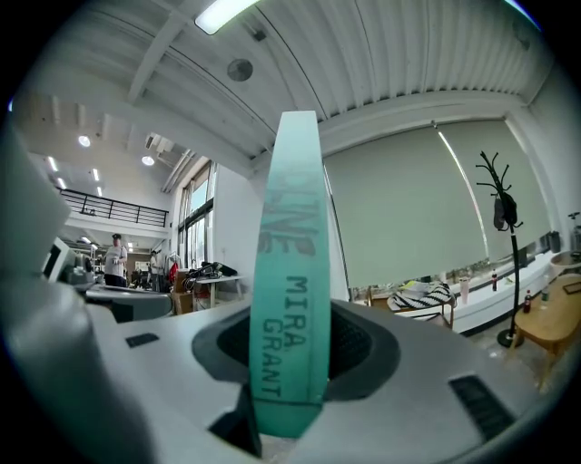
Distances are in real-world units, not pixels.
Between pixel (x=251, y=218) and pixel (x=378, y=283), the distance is 6.5ft.
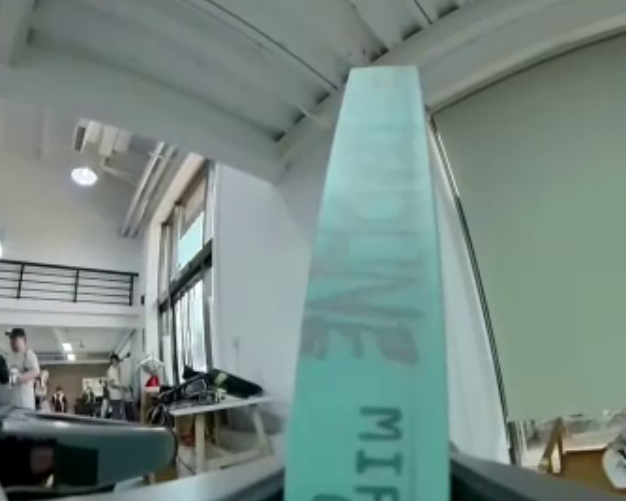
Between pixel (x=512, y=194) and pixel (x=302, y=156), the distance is 5.1ft.
